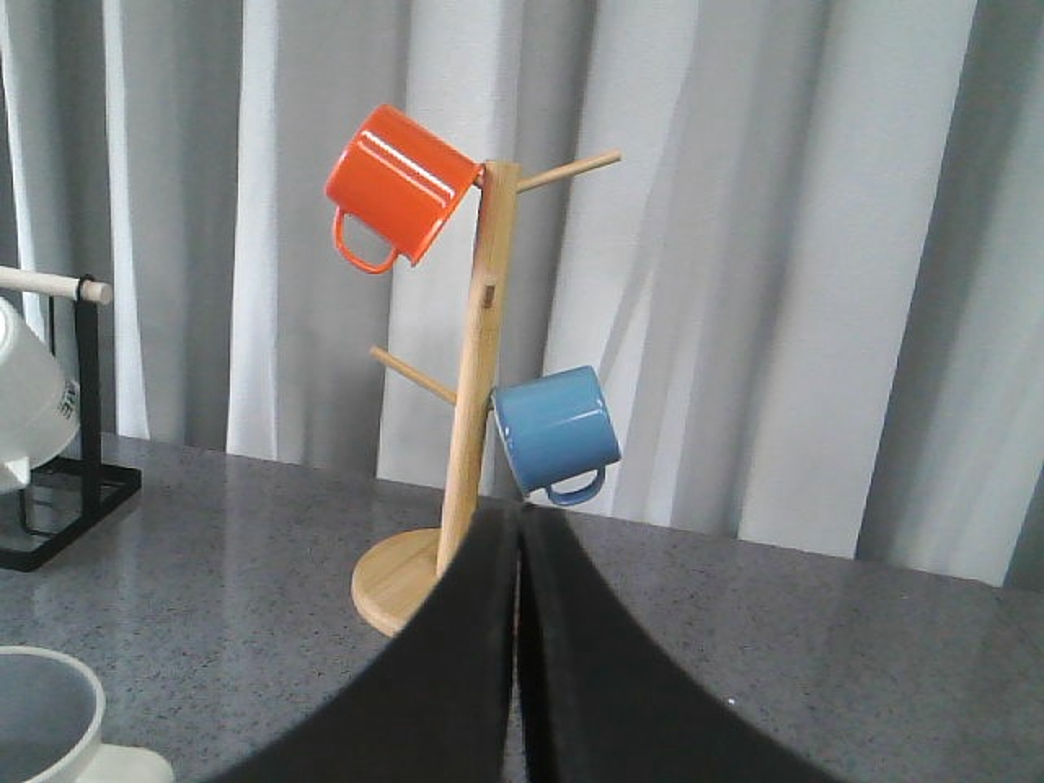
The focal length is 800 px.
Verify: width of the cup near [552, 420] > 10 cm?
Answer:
No.
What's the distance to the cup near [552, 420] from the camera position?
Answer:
49.2 cm.
